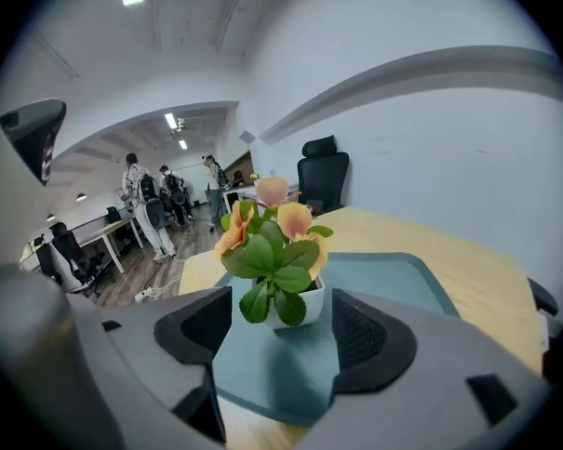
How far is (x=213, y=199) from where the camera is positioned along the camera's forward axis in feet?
10.061

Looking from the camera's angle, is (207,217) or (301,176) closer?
(301,176)

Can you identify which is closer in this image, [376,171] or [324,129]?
[376,171]

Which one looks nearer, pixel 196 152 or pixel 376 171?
pixel 376 171

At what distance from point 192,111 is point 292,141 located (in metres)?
3.285

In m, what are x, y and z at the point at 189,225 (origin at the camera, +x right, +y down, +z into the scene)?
(-2.642, 0.023, 3.611)

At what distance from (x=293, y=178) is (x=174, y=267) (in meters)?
2.054

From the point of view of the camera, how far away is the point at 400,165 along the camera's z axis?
697 mm

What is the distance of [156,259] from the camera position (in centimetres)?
181.6

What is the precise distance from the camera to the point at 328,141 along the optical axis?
1.051 m

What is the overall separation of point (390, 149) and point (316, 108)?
0.786m

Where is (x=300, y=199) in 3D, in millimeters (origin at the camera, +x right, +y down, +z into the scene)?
(191, -262, 1413)

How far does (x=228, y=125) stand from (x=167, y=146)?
3435mm

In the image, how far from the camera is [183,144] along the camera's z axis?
460.2 centimetres

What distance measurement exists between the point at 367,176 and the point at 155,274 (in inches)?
103.97

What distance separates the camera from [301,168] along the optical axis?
1.336m

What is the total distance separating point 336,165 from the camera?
1.050 meters

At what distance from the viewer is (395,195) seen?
79.4cm

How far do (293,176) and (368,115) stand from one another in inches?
44.31

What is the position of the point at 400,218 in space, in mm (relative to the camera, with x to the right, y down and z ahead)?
(827, -44, 805)

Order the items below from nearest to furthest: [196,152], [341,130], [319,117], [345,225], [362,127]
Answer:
[345,225] → [362,127] → [341,130] → [319,117] → [196,152]

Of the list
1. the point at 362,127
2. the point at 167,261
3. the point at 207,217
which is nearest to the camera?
the point at 362,127

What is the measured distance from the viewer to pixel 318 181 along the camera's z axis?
1.206 meters
